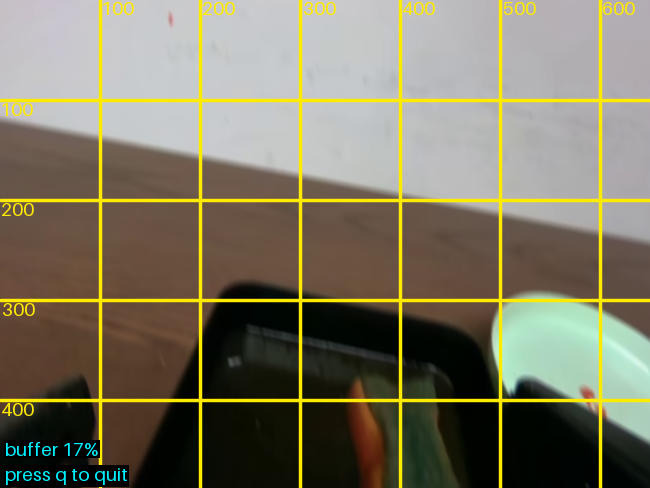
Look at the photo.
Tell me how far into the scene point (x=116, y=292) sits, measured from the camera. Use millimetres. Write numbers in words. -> Three hundred forty-four millimetres
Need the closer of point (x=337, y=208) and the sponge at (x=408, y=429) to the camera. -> The sponge at (x=408, y=429)
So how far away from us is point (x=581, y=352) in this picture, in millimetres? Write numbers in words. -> Three hundred fifty-seven millimetres
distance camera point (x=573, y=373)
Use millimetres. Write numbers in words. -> Three hundred thirty-eight millimetres
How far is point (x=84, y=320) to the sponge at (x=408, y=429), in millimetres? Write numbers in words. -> Two hundred thirty-four millimetres
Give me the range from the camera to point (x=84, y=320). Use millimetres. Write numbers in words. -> Three hundred thirteen millimetres
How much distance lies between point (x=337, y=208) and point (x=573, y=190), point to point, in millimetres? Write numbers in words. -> Three hundred twenty-one millimetres
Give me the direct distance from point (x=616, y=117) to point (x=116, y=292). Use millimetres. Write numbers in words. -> Five hundred ninety-one millimetres
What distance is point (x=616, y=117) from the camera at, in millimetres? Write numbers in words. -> Five hundred fifty-six millimetres
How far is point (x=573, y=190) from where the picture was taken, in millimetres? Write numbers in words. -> Six hundred six millimetres
